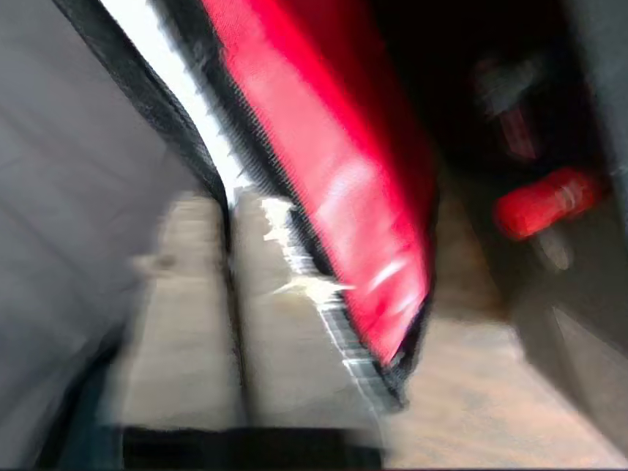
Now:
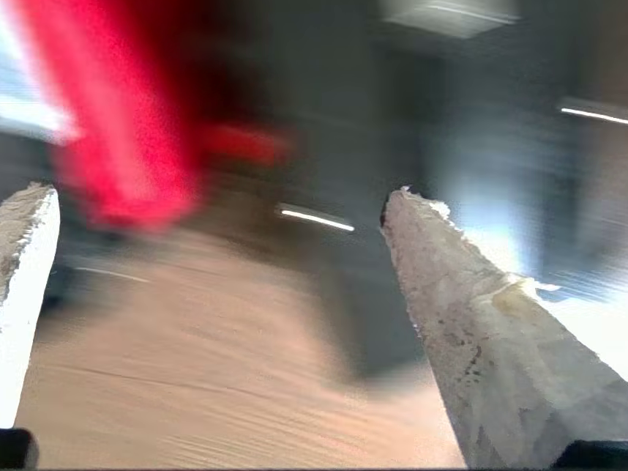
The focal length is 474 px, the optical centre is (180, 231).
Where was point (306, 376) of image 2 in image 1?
[534, 448]
